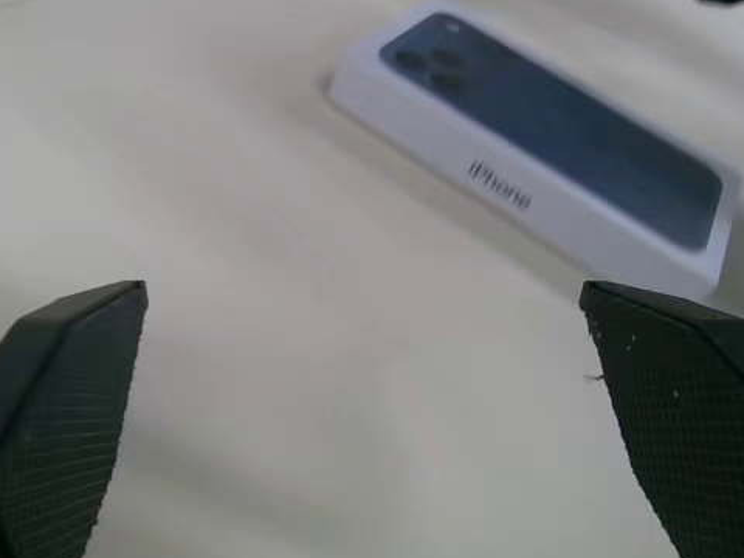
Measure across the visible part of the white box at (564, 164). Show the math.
Real span: about 17.0 cm
Edges: (362, 42), (723, 260)
Span in pixels = sqrt((723 - 362)^2 + (260 - 42)^2) = 422 px
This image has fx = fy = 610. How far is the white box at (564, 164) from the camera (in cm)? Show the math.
Depth = focal length * real span / span in pixels = 610 * 17.0 / 422 = 24.6 cm
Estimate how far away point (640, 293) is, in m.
0.091
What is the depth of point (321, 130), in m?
0.250
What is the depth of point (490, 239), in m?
0.238
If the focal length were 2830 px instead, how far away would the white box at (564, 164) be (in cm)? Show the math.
Depth = focal length * real span / span in pixels = 2830 * 17.0 / 422 = 114.0 cm
